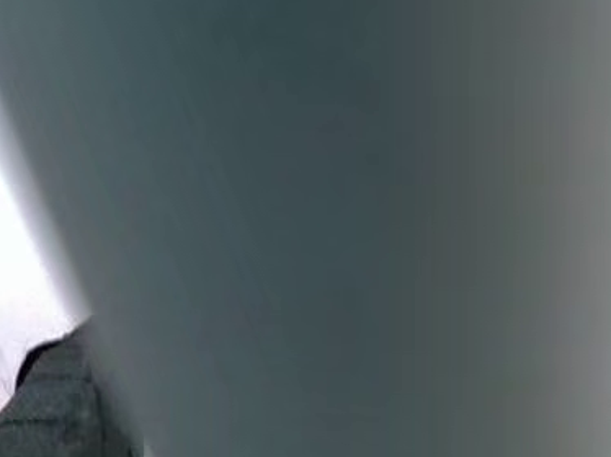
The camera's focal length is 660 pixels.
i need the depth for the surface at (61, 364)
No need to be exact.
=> About 7 centimeters.
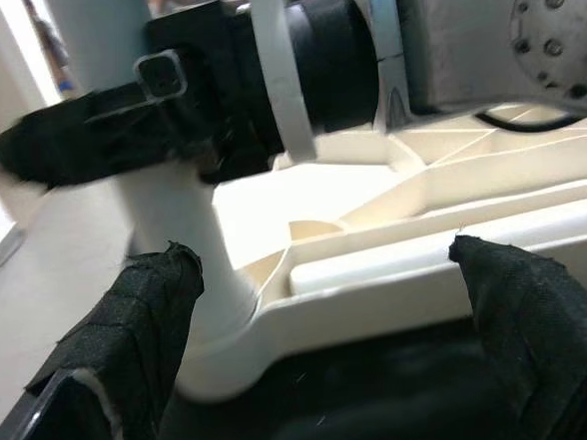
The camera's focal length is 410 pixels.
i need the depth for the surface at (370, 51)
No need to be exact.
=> About 12 centimeters.
